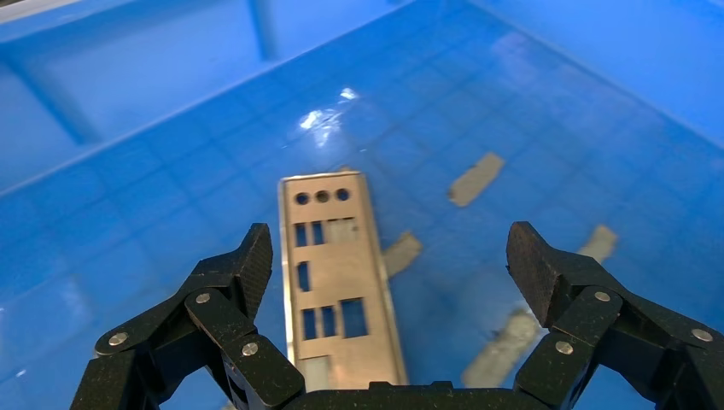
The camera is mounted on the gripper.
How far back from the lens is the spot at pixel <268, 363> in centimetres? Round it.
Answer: 8
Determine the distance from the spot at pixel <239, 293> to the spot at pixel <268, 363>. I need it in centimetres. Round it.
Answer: 4
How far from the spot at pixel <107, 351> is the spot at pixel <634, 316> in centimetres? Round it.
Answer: 14
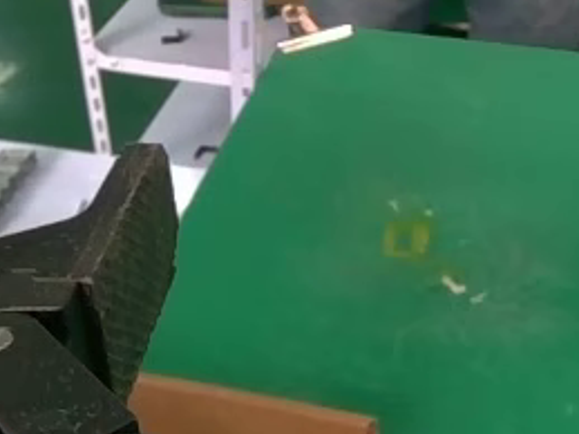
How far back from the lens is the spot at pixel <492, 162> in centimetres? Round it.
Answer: 76
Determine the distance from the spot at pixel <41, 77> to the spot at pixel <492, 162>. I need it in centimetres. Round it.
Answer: 177
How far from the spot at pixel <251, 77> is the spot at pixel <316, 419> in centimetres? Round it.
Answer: 46
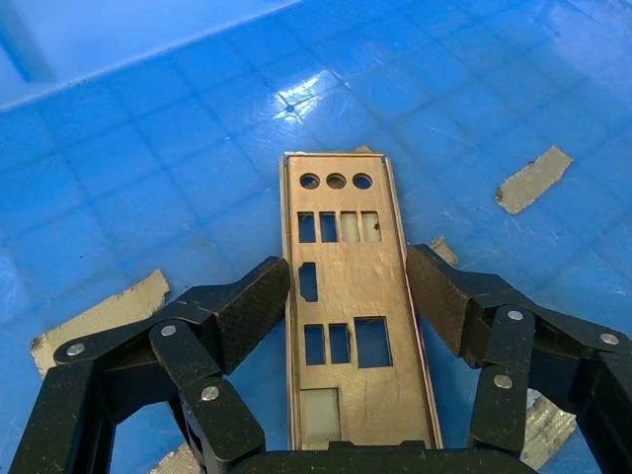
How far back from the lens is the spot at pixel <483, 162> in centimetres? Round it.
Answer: 23
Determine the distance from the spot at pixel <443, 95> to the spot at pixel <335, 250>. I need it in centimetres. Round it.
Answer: 13
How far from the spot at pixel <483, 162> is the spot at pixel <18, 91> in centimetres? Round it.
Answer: 25
